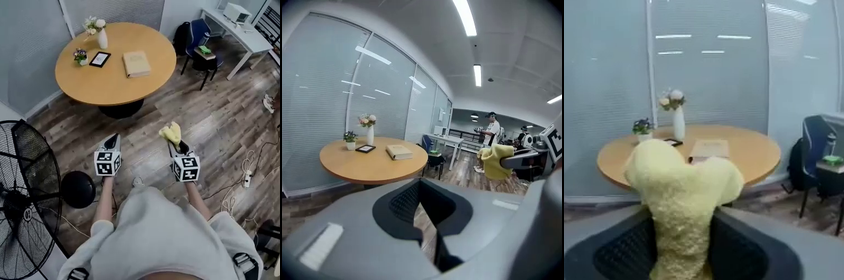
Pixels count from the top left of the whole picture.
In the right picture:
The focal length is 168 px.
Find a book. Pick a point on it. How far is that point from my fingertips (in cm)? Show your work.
Where the fingertips would meet: pixel (677, 201), depth: about 10.7 cm
Book: pixel (711, 150), depth: about 69.9 cm
Ahead = object depth - fingertip depth = 69.9 - 10.7 = 59.2 cm
Right of the fingertips: about 10.6 cm
Down from the fingertips: about 6.9 cm
Distance = sqrt(ahead^2 + right^2 + down^2) = sqrt(59.2^2 + 10.6^2 + 6.9^2) = 60.5 cm
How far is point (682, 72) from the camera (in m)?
1.401
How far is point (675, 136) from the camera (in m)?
1.043
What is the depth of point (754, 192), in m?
1.649
